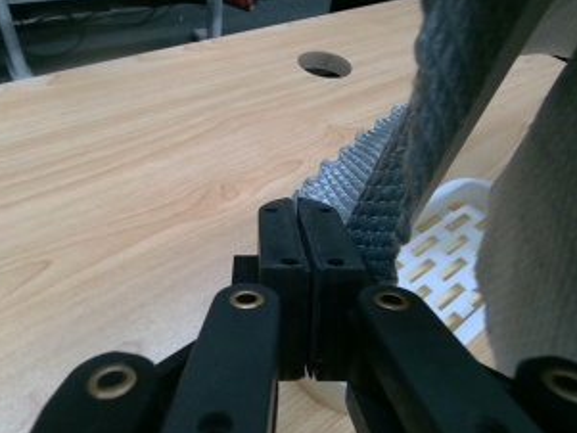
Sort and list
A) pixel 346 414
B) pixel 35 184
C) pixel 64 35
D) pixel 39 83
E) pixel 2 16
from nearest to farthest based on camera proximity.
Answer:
pixel 346 414
pixel 35 184
pixel 39 83
pixel 2 16
pixel 64 35

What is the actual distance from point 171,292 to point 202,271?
0.019 m

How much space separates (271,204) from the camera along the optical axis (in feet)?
0.406

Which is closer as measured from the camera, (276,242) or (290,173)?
(276,242)

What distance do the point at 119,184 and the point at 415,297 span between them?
20.7 centimetres

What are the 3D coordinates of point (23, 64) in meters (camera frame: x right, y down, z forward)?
(-0.858, -0.495, 1.268)

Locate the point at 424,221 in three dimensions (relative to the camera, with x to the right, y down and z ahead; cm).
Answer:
(7.6, 0.3, 24.1)

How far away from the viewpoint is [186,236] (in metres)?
0.221

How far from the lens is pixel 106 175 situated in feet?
0.793

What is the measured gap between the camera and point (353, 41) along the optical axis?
425 millimetres

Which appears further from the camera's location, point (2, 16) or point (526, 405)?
point (2, 16)

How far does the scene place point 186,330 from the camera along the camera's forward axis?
0.609ft

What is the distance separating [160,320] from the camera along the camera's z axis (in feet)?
0.611

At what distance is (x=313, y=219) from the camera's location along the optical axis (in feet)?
0.346

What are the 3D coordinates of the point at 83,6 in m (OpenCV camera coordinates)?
(-0.854, -0.875, 1.645)

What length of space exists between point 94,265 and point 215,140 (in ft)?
0.396

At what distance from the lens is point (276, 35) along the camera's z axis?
407mm

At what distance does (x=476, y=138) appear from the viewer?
331mm

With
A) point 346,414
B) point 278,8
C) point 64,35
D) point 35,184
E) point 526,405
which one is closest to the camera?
point 526,405

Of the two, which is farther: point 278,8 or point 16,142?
point 278,8

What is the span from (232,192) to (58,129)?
127 mm

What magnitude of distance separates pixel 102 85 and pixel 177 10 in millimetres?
1810

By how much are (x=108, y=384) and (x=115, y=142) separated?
23.7 cm
